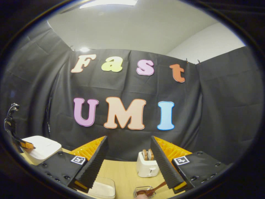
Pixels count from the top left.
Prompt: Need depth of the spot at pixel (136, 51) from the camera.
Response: 105.3 cm.

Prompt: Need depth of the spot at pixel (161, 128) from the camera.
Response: 79.3 cm.

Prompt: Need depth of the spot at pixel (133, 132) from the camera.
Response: 77.2 cm.

